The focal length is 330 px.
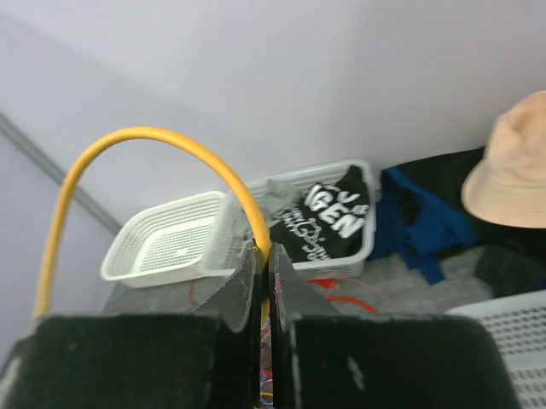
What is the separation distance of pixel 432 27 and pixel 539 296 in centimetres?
43.0

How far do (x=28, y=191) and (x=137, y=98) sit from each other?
0.397m

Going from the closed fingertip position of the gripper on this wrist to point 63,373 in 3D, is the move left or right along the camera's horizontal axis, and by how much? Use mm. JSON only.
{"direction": "left", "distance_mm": 17}

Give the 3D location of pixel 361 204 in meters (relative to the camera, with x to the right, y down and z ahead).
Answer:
(0.161, -0.001, 0.596)

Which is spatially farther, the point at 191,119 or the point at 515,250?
the point at 191,119

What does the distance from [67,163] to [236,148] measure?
480 millimetres

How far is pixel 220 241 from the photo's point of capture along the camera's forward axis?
73.5 cm

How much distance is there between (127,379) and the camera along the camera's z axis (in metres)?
0.030

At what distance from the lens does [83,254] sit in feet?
3.077

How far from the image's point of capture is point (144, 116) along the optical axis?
748 millimetres

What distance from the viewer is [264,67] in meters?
0.631

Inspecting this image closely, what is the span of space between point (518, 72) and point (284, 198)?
48.2 cm

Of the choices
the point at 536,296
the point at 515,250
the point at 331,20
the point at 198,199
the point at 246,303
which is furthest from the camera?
the point at 198,199

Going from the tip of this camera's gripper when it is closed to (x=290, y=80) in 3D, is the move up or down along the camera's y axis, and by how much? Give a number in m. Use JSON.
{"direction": "up", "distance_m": 0.261}

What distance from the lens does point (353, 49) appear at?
584 millimetres

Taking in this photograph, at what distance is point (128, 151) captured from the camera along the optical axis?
0.832 m

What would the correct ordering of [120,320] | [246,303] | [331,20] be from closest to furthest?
1. [120,320]
2. [246,303]
3. [331,20]

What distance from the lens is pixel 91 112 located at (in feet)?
2.499

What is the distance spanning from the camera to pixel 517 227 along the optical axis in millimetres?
514

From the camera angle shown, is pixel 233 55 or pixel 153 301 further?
pixel 153 301

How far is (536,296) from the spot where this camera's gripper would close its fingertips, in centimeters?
40.9

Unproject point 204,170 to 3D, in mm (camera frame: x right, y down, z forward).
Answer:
(-169, -87, 843)

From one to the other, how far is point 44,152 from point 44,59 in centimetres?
28.2

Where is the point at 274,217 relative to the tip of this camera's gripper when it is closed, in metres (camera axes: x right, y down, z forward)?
(0.008, 0.007, 0.588)

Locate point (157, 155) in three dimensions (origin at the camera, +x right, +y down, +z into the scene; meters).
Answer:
(-0.283, -0.124, 0.828)

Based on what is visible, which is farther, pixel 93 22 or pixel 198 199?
pixel 198 199

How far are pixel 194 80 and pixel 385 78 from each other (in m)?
0.371
